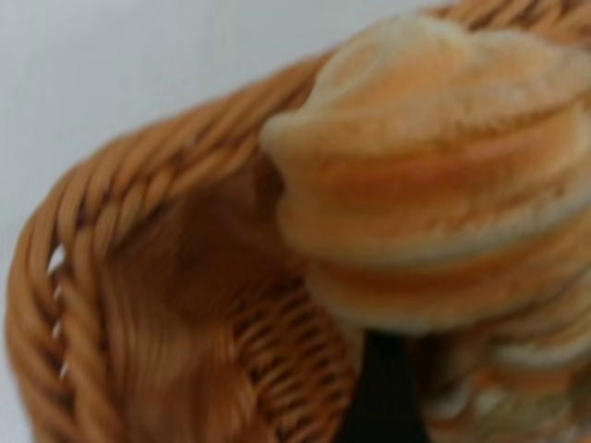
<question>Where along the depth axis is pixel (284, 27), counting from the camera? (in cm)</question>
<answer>Around 18.2 centimeters.</answer>
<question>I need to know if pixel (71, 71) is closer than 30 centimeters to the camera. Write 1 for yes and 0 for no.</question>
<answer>1</answer>
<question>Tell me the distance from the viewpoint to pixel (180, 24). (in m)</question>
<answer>Around 0.175 meters.</answer>
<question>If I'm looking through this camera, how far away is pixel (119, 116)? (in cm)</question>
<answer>Around 16.5 centimeters.</answer>
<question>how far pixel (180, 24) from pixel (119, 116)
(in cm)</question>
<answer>Around 3.5 centimeters.</answer>
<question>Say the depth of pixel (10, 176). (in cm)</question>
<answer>Around 15.5 centimeters.</answer>
